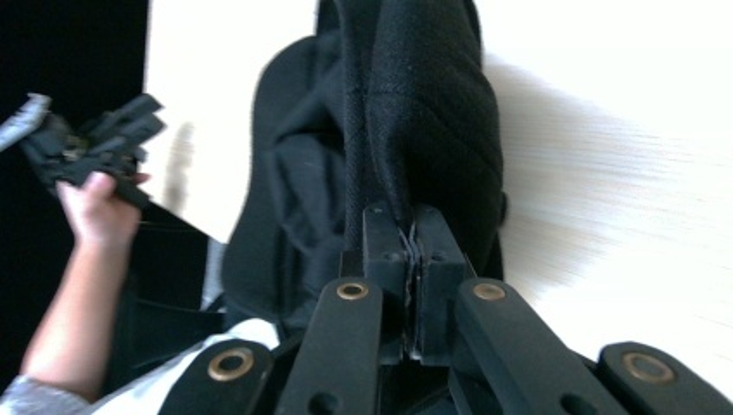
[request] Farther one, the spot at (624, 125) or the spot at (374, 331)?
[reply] The spot at (624, 125).
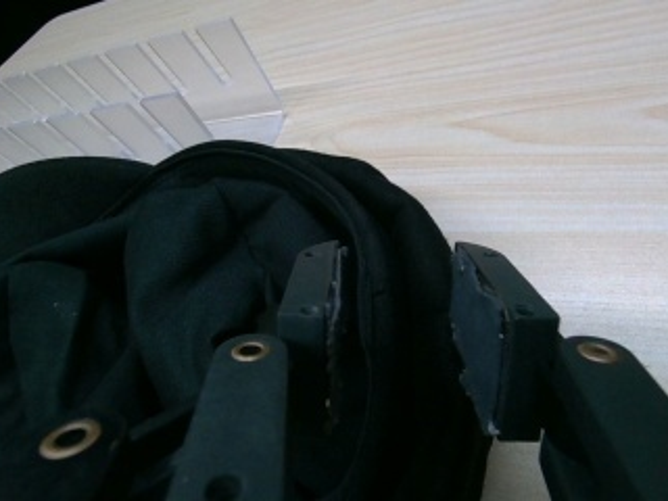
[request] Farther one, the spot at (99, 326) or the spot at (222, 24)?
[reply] The spot at (222, 24).
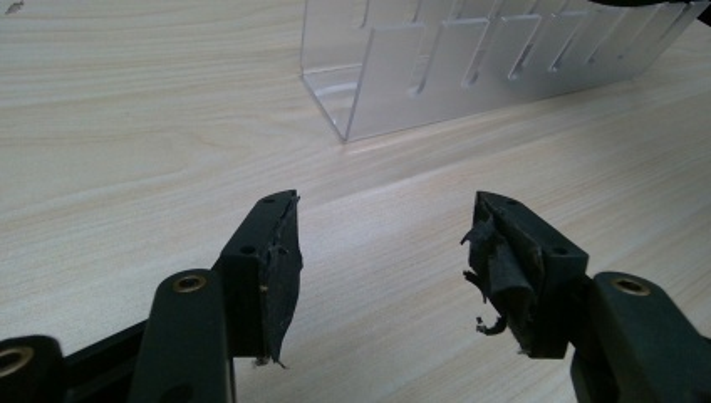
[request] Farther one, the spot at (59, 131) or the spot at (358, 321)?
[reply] The spot at (59, 131).
